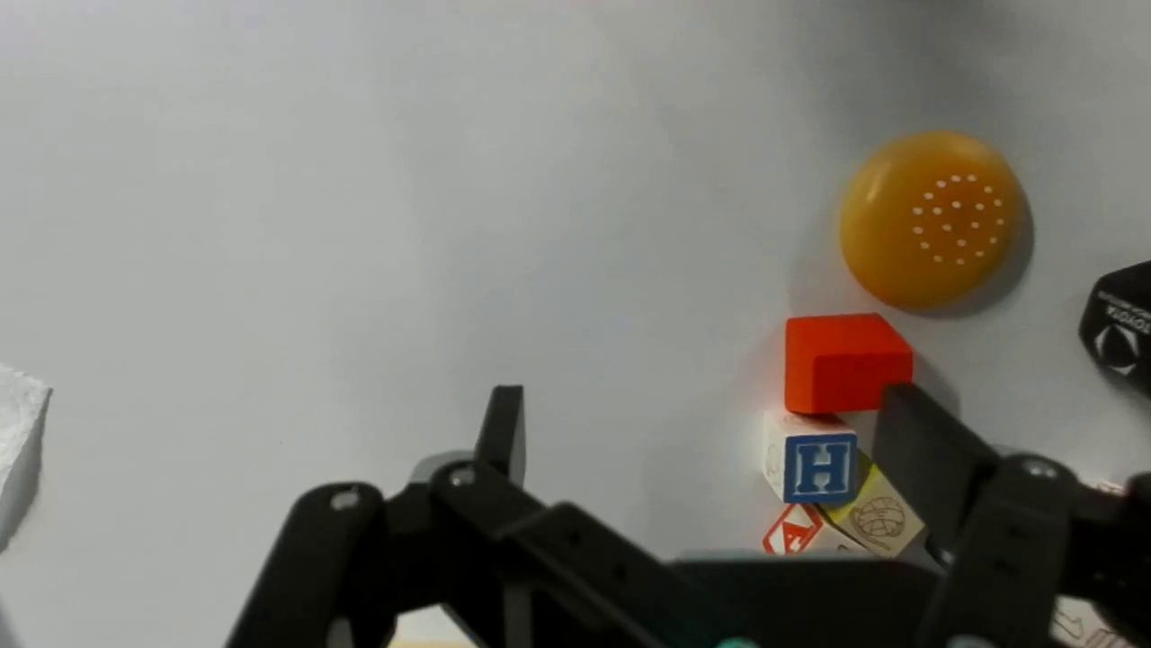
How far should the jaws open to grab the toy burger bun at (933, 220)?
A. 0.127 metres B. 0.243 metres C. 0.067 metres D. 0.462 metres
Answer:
C
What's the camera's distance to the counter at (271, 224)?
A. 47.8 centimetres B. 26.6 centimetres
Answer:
B
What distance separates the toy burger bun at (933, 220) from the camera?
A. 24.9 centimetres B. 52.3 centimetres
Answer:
A
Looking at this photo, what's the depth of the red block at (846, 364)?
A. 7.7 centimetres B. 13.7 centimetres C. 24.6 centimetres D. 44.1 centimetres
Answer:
C
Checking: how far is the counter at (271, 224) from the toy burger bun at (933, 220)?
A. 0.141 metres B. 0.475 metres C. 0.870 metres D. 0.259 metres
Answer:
D
